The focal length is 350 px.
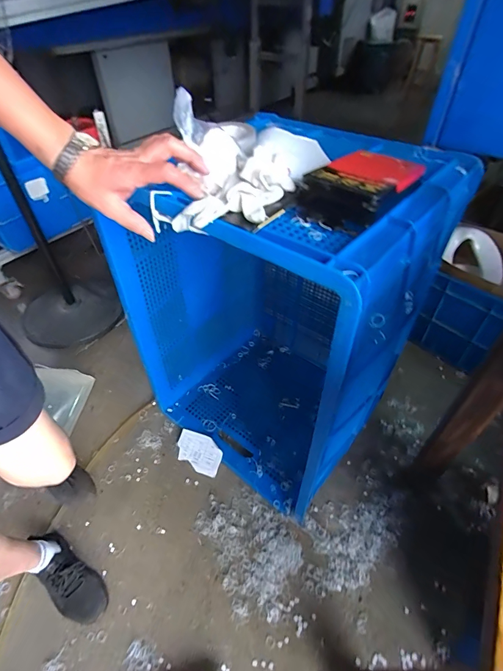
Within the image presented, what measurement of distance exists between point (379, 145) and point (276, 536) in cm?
94.3

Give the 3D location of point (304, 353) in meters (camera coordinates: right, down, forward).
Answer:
(0.195, 0.064, 1.273)

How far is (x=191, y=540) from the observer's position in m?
0.895

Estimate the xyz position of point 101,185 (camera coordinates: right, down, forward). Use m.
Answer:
(-0.161, -0.161, 0.371)

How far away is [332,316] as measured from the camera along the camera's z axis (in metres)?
1.084

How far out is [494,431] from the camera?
1.121 meters

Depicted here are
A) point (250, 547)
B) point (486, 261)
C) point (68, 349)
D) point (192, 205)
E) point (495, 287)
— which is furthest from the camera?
point (68, 349)

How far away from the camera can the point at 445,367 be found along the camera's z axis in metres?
1.253

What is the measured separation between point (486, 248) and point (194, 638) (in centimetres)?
140.9

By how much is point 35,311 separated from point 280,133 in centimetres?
126.6

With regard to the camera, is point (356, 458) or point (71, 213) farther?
point (71, 213)

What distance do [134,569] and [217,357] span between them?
2.133 feet

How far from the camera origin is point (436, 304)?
47.07 inches

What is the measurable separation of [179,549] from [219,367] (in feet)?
1.911

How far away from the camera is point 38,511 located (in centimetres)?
94.7

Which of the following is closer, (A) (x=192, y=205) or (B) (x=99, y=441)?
(A) (x=192, y=205)

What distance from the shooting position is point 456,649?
72.6 cm

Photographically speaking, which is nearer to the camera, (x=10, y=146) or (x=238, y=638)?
(x=238, y=638)

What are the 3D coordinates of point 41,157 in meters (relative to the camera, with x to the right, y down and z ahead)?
(-0.219, -0.185, 0.361)

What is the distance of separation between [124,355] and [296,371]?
67.1cm

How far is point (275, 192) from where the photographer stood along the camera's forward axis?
0.496m

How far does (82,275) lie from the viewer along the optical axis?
64.40 inches

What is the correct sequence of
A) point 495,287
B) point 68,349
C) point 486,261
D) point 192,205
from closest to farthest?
point 192,205
point 495,287
point 486,261
point 68,349
